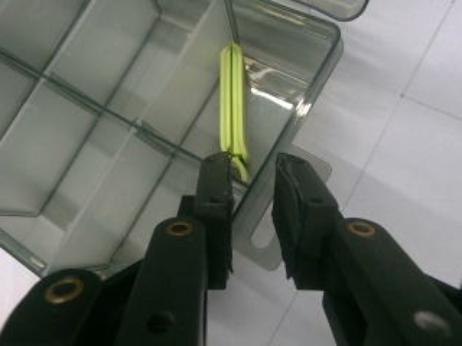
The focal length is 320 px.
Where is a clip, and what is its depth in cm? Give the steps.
Location: (234, 94)
Edges: (229, 45), (235, 167)
Size in pixels = √((235 - 229)² + (167 - 45)²) = 122 px
Actual size ≈ 5.7 cm
Distance from the camera = focal length × actual size / size in pixels = 320 × 5.7 / 122 = 15.0 cm
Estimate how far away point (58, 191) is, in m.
0.162
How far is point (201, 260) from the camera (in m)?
0.061
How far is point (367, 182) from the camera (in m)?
0.135
